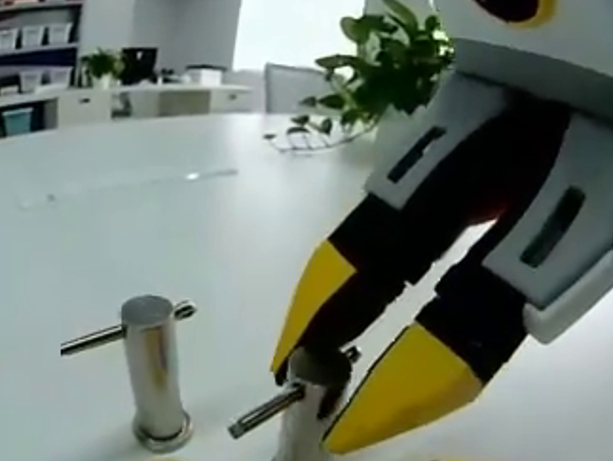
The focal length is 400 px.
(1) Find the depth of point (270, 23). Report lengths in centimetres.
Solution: 384.5 centimeters
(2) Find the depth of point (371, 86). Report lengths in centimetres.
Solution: 75.5 centimeters
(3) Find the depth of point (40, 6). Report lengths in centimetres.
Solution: 352.3 centimeters
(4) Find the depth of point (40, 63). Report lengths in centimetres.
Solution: 381.5 centimeters
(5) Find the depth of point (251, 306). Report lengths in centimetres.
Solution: 25.3 centimeters
